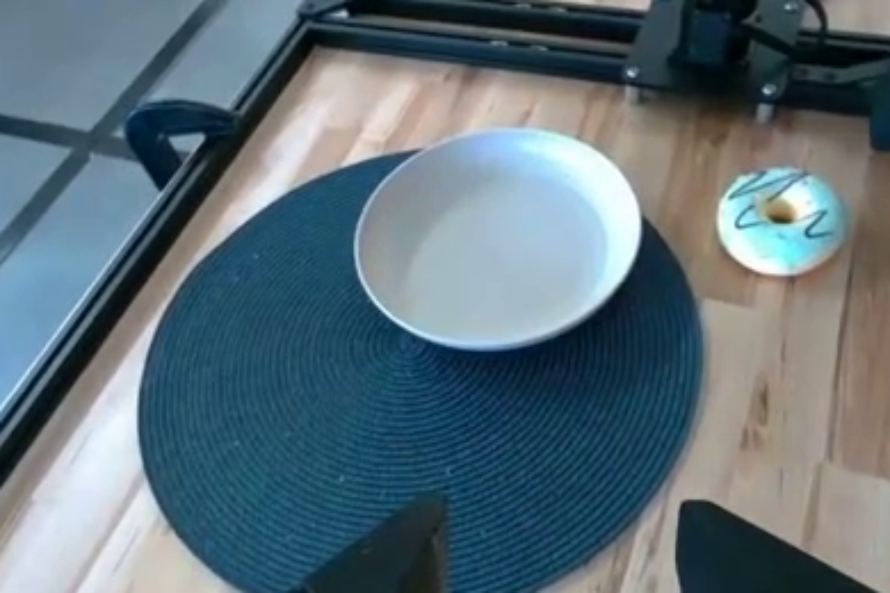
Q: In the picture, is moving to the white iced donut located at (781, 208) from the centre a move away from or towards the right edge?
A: Towards.
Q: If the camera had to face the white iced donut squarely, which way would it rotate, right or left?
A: Right.
